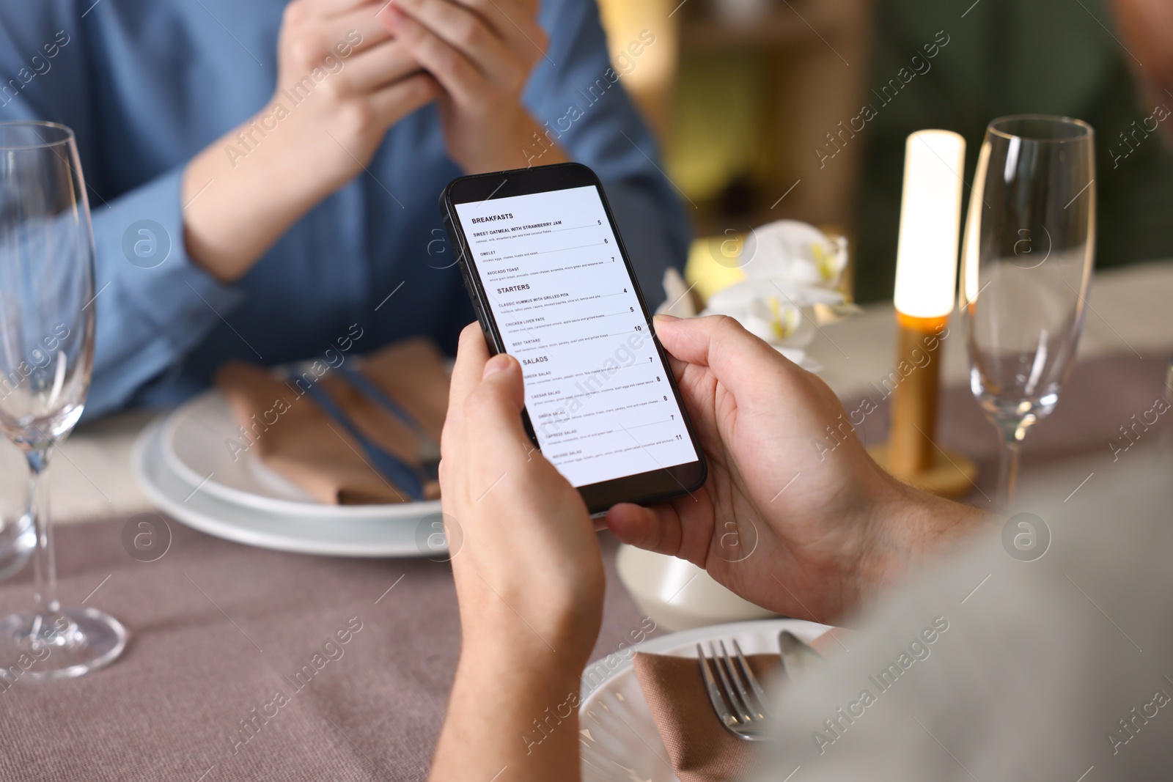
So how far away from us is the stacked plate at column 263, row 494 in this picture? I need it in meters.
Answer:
It's roughly 0.828 meters from the lens.
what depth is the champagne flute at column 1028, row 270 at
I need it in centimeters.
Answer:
I'd estimate 75.5 centimeters.
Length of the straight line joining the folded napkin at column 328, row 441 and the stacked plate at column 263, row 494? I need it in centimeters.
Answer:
Around 5.7 centimeters.
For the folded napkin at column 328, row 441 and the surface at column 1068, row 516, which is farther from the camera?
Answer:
The folded napkin at column 328, row 441, it's more distant.
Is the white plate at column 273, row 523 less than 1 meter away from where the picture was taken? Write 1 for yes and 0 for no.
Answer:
1
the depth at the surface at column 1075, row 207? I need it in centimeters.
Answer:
Close to 74.5 centimeters.
